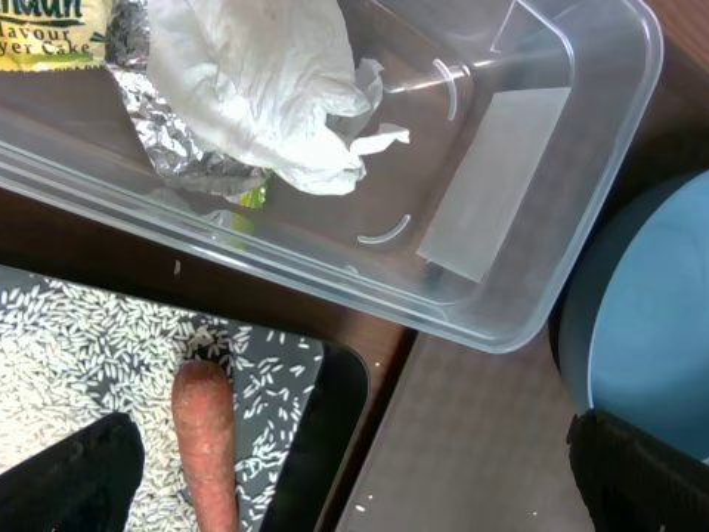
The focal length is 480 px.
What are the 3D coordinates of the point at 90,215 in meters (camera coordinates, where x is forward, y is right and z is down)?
(0.118, -0.066, -0.013)

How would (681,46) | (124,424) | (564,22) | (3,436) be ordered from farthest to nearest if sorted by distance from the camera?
(681,46), (3,436), (564,22), (124,424)

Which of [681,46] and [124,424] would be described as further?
[681,46]

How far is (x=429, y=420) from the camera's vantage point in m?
0.293

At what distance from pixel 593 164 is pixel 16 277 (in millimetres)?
234

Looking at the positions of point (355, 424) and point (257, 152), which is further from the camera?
point (355, 424)

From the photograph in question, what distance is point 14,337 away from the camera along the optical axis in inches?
7.94

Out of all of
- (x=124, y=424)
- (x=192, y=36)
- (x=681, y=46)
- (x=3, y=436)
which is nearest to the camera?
(x=124, y=424)

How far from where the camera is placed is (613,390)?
13.45 inches

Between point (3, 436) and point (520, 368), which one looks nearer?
point (3, 436)

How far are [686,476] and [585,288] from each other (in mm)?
230

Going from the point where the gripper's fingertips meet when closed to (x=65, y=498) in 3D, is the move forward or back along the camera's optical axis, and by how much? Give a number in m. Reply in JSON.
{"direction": "back", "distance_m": 0.023}

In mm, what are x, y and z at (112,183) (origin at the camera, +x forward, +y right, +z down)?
(197, -100, -34)

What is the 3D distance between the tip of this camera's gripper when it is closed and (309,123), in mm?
107

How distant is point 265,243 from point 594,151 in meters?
0.145

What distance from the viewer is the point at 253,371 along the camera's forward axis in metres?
0.244

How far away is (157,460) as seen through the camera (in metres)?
0.235

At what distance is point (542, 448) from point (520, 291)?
0.203m

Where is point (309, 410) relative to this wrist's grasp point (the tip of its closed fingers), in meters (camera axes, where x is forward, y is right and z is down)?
(0.167, -0.023, 0.045)

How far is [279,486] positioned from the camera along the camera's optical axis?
0.872 ft

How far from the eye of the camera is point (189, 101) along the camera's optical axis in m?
0.160

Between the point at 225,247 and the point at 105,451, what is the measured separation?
0.061 metres

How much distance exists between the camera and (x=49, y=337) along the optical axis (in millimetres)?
206

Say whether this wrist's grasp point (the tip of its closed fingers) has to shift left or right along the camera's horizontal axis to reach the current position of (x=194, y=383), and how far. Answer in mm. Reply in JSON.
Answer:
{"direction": "left", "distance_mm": 69}

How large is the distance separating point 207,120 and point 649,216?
22.8 centimetres

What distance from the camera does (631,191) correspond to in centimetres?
30.9

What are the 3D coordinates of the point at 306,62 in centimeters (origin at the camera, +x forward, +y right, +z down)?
(15.2, -1.5, -6.4)
